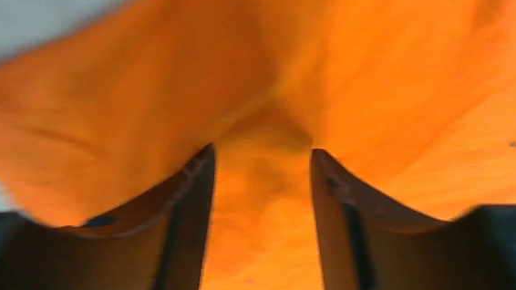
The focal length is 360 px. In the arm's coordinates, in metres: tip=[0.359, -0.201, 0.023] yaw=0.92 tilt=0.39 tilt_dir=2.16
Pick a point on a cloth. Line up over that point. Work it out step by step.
Cloth: at (378, 28)
Where the gripper would land: (262, 140)
Offset right in the picture ≈ 0.046 m
Offset up in the picture ≈ 0.049 m
Picture right, in the arm's axes = (cos(yaw), sin(yaw)) = (cos(0.92), sin(0.92)) = (0.606, 0.796)
Picture up, in the arm's axes = (-sin(yaw), cos(yaw)) = (-0.796, 0.606)
Move = offset right × picture right + offset up × picture up = 0.046 × (0.606, 0.796) + 0.049 × (-0.796, 0.606) = (-0.011, 0.066) m
New position = tip + move = (0.359, -0.201) + (-0.011, 0.066) = (0.348, -0.135) m
Length of the move = √((-0.011)² + 0.066²) = 0.067 m
Lined up before the move (within 0.02 m)? 0.067 ≥ 0.02, so no
